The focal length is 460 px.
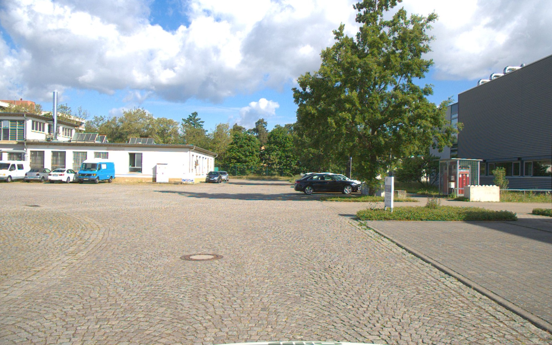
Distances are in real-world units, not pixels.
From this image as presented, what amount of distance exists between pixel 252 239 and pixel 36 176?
42730 mm

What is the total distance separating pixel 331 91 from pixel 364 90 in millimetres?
3595

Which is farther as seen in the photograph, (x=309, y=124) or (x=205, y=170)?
(x=205, y=170)

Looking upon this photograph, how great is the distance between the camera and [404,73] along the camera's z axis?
24.7 m

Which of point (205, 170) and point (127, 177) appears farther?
point (205, 170)

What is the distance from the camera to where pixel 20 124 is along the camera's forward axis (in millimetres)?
53818

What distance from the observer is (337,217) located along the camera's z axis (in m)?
16.5

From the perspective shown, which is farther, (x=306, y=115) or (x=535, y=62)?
(x=535, y=62)

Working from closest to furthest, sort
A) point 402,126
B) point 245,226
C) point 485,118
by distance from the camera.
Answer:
1. point 245,226
2. point 402,126
3. point 485,118

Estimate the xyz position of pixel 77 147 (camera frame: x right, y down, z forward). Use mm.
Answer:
(-23375, -2440, 53349)

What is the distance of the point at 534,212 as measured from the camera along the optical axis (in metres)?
18.2

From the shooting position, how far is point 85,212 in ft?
60.3

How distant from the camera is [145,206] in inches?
815

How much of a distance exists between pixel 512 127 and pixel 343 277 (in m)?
31.9

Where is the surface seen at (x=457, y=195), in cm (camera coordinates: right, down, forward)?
(1037, 142, 2721)

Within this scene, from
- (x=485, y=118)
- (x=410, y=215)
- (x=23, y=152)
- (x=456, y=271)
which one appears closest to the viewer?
(x=456, y=271)

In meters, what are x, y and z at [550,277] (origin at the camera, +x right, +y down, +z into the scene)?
(4.03, 1.53, 6.93)

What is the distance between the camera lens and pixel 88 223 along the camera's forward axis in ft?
47.4

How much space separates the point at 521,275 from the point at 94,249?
7.82 meters

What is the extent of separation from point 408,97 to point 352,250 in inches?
611

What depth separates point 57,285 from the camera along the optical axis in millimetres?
6534

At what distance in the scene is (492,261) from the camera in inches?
325

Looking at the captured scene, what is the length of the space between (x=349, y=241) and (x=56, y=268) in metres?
6.13
